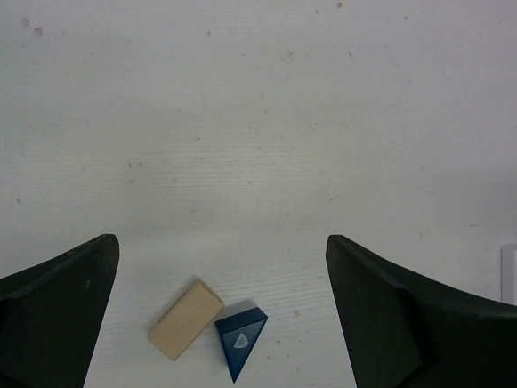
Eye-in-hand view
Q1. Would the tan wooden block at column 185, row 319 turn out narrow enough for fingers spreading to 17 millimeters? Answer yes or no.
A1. no

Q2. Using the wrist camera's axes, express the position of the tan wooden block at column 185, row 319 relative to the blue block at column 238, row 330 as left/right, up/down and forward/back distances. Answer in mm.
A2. left: 42 millimeters; up: 6 millimeters; forward: 6 millimeters

